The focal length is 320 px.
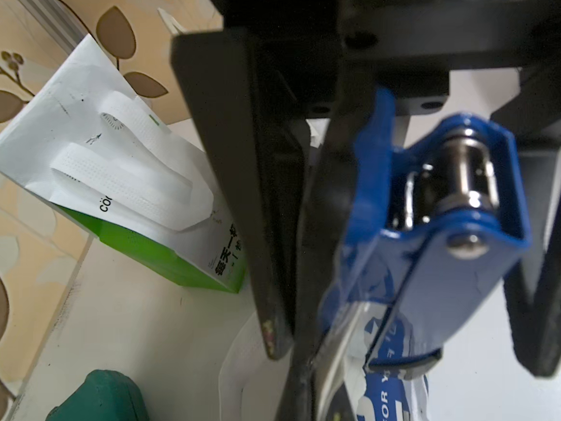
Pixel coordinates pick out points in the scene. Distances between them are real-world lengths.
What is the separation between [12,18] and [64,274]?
0.40 meters

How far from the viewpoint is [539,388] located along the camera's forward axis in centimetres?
24.8

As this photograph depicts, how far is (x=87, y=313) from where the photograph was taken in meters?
0.51

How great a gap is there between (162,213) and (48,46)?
51.1 cm

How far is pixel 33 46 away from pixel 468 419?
0.79m

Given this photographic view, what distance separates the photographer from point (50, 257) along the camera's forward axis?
0.56 meters

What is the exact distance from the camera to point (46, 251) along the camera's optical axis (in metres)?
0.56

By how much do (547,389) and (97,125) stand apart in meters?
0.43

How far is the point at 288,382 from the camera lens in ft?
0.25

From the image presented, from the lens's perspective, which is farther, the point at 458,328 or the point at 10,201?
the point at 10,201

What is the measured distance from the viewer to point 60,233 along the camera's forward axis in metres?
0.58

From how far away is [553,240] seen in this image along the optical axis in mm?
69

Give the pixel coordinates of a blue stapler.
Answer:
[444, 222]

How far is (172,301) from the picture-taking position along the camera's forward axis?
17.89 inches

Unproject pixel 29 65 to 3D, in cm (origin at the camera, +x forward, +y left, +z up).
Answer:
(58.2, 41.3, 22.7)

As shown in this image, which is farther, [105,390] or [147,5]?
[147,5]

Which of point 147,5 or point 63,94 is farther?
point 147,5

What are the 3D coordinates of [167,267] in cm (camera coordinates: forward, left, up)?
(37.9, 12.2, -5.8)
